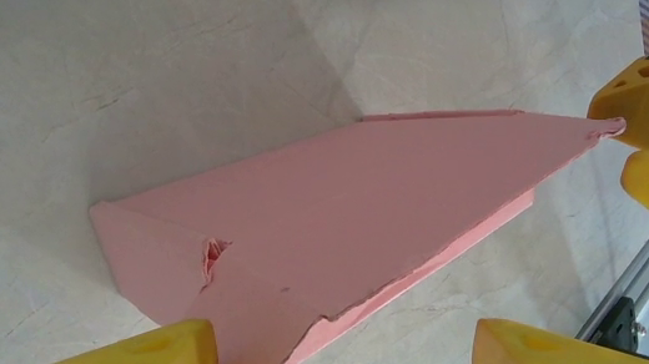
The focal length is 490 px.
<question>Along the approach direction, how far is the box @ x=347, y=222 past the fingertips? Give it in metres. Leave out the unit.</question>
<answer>0.042</answer>
